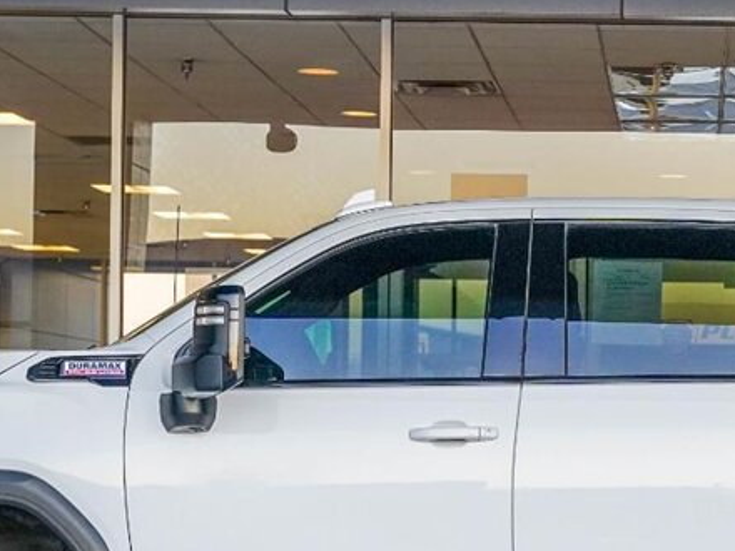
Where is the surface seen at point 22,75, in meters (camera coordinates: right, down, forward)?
(-1.84, -1.08, 10.62)

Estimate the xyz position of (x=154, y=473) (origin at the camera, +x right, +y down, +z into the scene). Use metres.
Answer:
(-0.66, 0.62, 6.04)

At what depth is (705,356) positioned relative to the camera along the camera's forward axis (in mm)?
5932

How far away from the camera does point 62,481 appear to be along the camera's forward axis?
610cm

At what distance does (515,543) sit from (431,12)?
14.8ft

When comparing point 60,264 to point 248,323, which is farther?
point 60,264

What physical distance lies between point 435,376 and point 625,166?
425 centimetres

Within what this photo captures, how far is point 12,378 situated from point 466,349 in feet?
4.77

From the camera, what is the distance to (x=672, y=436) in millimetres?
5773

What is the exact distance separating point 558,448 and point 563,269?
61 centimetres

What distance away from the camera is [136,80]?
10.3 m

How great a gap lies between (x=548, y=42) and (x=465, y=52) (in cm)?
44

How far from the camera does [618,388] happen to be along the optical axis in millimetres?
5877

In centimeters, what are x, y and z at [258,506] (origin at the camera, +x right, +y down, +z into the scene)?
(-33, 72, 596)

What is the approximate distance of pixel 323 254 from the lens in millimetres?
6150

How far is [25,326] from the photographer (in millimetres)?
10275

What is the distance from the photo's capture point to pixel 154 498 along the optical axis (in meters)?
6.03

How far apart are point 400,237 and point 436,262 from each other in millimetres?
142

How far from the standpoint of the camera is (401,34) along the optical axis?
9941 millimetres
